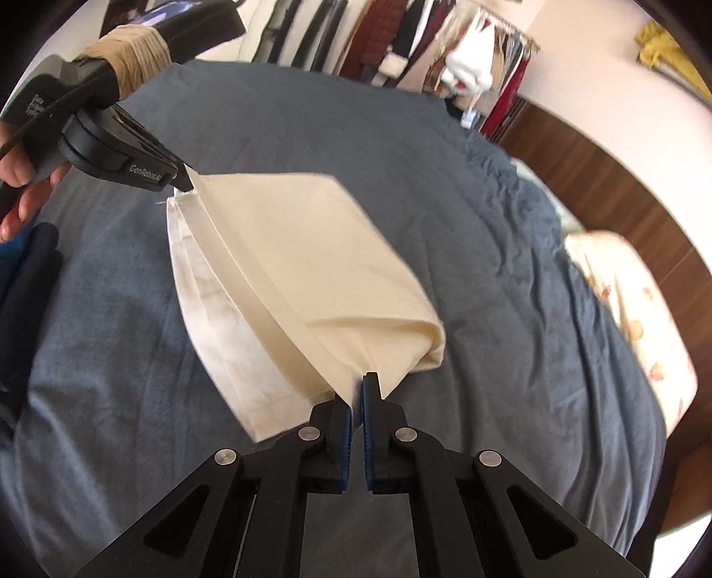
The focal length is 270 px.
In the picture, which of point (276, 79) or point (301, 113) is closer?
point (301, 113)

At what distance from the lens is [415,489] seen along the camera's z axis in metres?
0.061

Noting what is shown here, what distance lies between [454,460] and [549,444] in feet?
0.908

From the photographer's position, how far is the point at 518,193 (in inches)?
26.29

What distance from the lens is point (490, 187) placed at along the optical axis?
2.140ft

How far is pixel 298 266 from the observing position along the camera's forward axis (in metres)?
0.174

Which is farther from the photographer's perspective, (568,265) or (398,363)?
(568,265)

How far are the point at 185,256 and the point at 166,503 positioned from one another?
0.162m

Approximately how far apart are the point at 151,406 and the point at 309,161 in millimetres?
379

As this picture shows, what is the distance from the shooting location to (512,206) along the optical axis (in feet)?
2.006

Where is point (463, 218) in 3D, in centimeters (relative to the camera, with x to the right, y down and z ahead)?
(19.2, -16.1, 46.3)

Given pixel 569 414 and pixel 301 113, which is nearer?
pixel 569 414

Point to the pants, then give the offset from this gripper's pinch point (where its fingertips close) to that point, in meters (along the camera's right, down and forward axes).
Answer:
(303,267), offset (-0.037, -0.061, 0.046)

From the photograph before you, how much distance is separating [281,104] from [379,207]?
0.445 m

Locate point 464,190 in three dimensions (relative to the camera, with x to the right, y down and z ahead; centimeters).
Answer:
(24.2, -26.6, 56.0)

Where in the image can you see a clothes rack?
(445,54)

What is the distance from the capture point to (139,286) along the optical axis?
0.565ft

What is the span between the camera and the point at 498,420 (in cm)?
22.3

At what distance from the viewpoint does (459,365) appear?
24.9 cm
